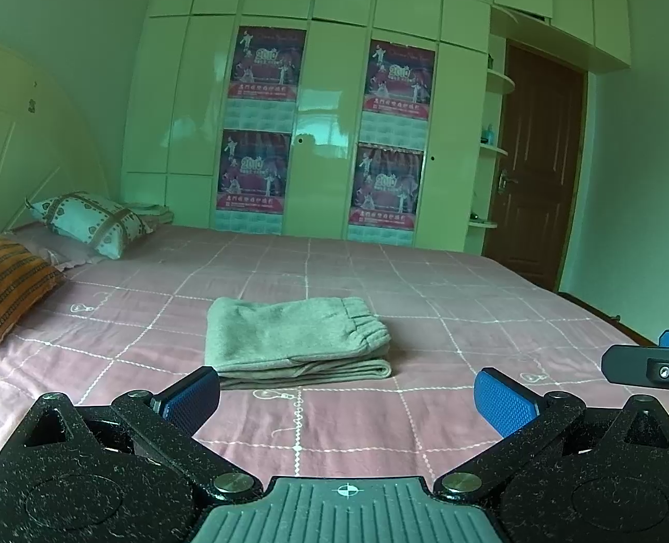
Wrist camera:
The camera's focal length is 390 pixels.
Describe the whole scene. A bedroom is seen from just above a bed with a pinkish cover stitched in a grid, with a folded grey garment lying in the middle and cushions on the left. Behind the bed are pale green cupboards with posters on their doors, and a brown door stands to the right. The black and blue jaws of a gripper reach in from the bottom of the view.
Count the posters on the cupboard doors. Four posters
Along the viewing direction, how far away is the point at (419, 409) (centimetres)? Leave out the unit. 51.8
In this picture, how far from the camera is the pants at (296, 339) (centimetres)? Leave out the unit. 64.5
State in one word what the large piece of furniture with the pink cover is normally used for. Sleeping
